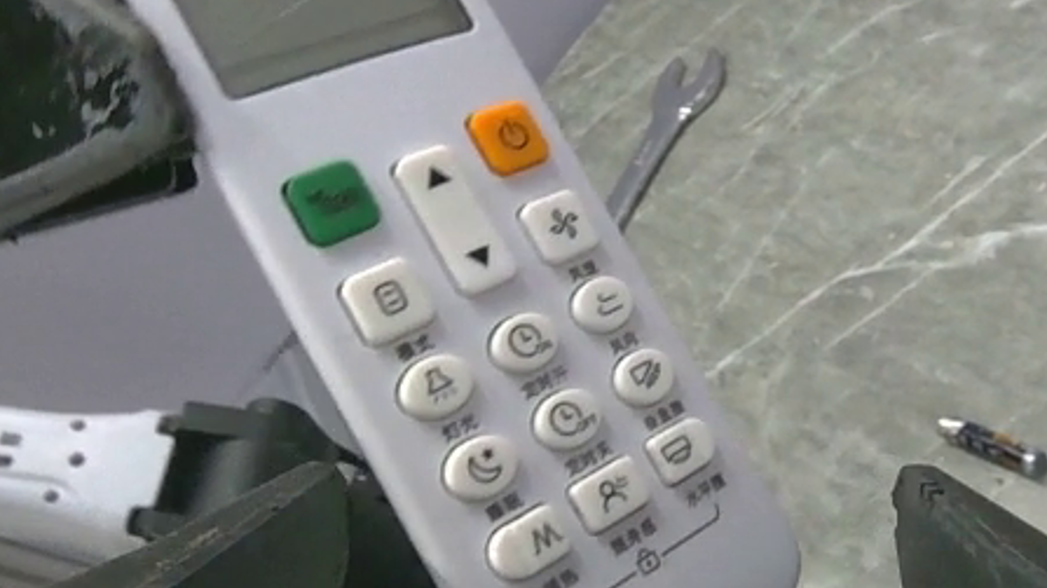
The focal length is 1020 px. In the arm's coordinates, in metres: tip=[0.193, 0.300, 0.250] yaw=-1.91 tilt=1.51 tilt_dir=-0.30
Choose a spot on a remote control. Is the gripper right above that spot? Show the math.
Remote control: at (441, 270)
Going straight down, the gripper lands at: (614, 485)
Offset right in the picture ≈ 0.005 m (as if seen from straight overhead; perspective puts the point's pixel left of the landing spot)
Offset up in the picture ≈ 0.011 m
Picture right, in the arm's axes = (cos(yaw), sin(yaw)) = (cos(-1.91), sin(-1.91)) = (-0.333, -0.943)
Picture up, in the arm's axes = (-sin(yaw), cos(yaw)) = (0.943, -0.333)
Move = offset right × picture right + offset up × picture up = 0.005 × (-0.333, -0.943) + 0.011 × (0.943, -0.333) = (0.009, -0.008) m
New position = tip + move = (0.193, 0.300) + (0.009, -0.008) = (0.202, 0.292) m
Length of the move = √(0.009² + (-0.008)²) = 0.012 m
Lined up (within 0.02 m)? 0.012 < 0.02, so yes
